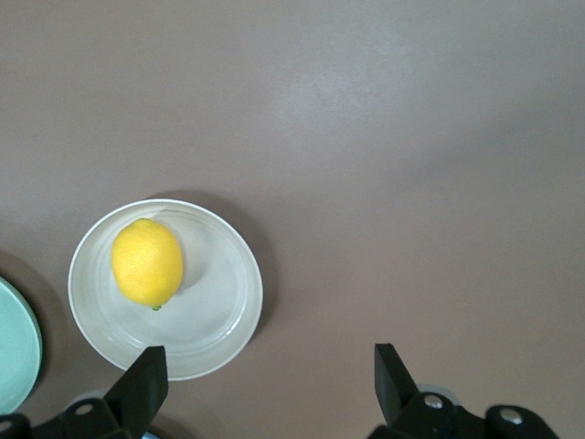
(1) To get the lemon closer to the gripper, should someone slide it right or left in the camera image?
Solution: right
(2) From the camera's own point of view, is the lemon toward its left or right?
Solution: left
